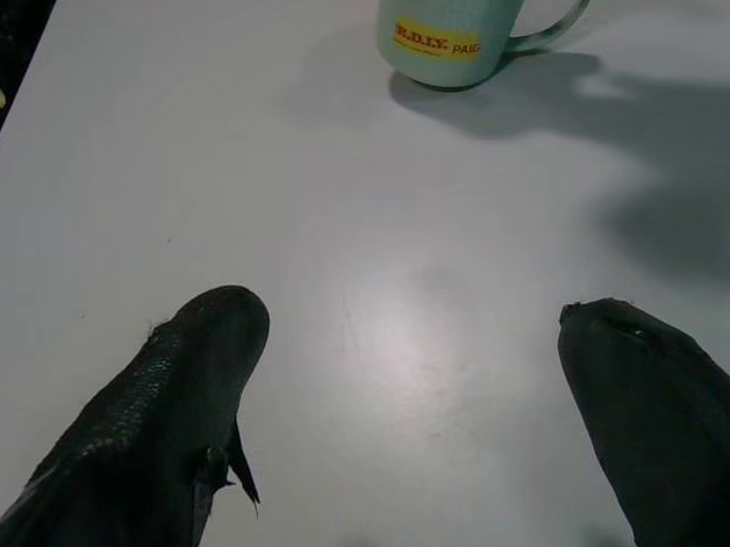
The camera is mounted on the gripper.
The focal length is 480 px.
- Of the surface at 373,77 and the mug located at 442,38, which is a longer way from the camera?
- The surface at 373,77.
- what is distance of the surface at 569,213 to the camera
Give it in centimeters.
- Approx. 21.6 centimeters.
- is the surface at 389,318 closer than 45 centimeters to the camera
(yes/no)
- Yes.
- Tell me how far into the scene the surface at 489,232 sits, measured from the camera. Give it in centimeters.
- Approx. 21.9 centimeters.
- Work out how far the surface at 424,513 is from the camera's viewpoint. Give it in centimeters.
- Approx. 16.4 centimeters.
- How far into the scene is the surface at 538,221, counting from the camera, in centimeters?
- Approx. 21.7 centimeters.
